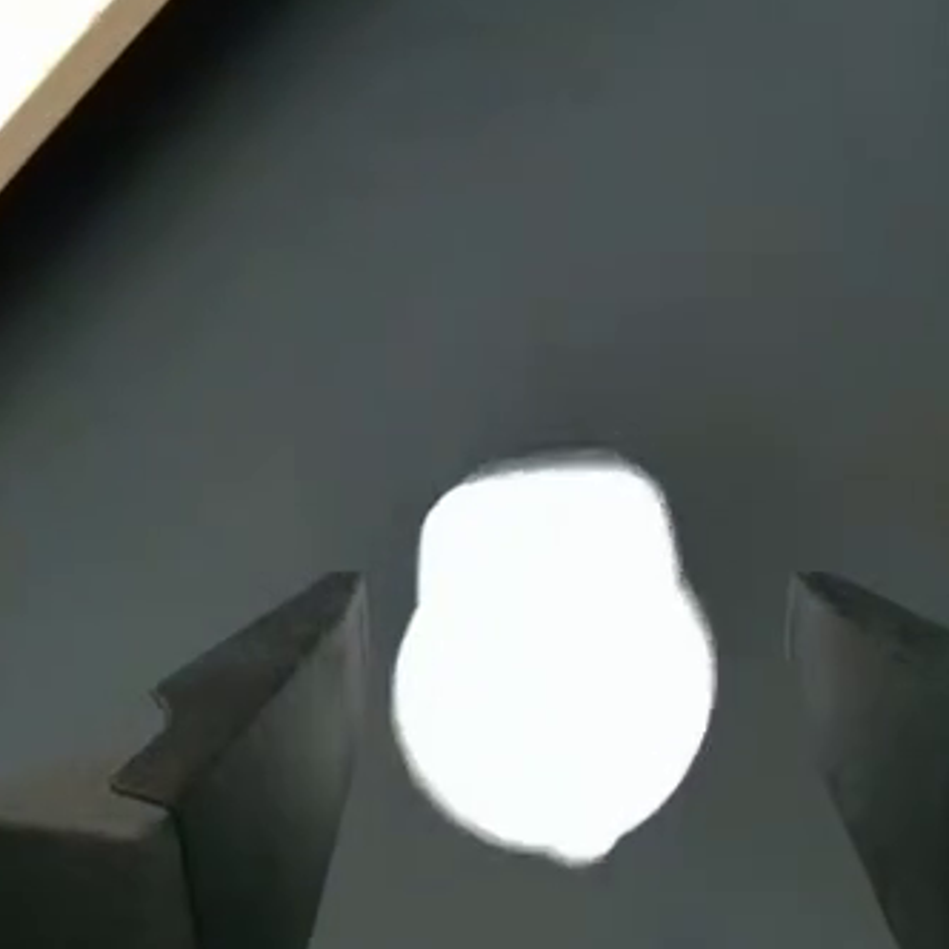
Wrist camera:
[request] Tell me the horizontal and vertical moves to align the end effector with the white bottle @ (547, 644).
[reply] left by 0.1 in and down by 0.4 in
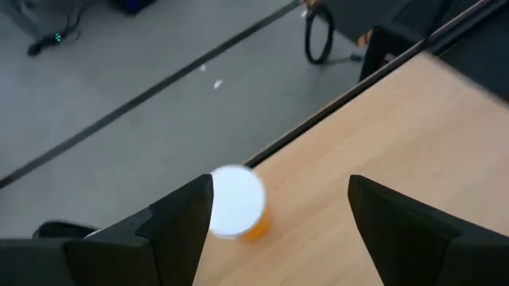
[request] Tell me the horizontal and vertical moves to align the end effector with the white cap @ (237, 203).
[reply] left by 0.9 in and down by 1.3 in
